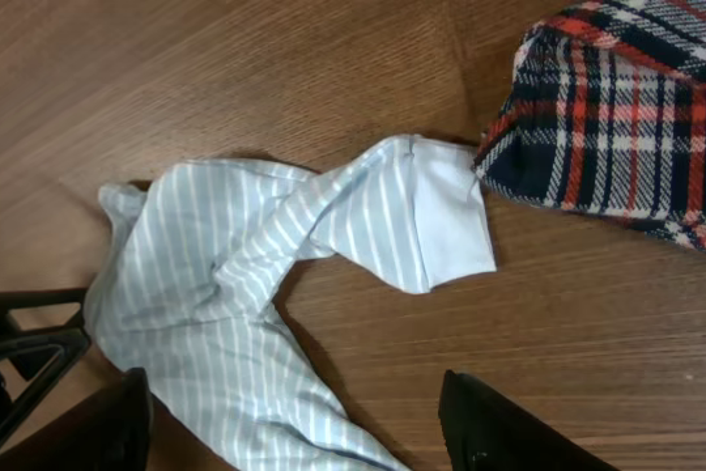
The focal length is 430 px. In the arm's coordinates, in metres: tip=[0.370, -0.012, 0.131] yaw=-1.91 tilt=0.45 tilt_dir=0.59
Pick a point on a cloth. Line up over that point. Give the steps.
Cloth: at (233, 217)
Spot straight below the gripper: (401, 264)
Error right in the picture ≈ -0.102 m
Error up in the picture ≈ 0.017 m
Picture right, in the arm's axes = (cos(yaw), sin(yaw)) = (cos(-1.91), sin(-1.91)) = (-0.333, -0.943)
Picture up, in the arm's axes = (-sin(yaw), cos(yaw)) = (0.943, -0.333)
Move = error right * picture right + error up * picture up = -0.102 * (-0.333, -0.943) + 0.017 * (0.943, -0.333) = (0.050, 0.091) m
New position = tip + move = (0.370, -0.012) + (0.050, 0.091) = (0.420, 0.079) m
Length of the move = sqrt(0.050^2 + 0.091^2) = 0.104 m
Lined up before moving (within 0.02 m)? 0.104 >= 0.02, so no
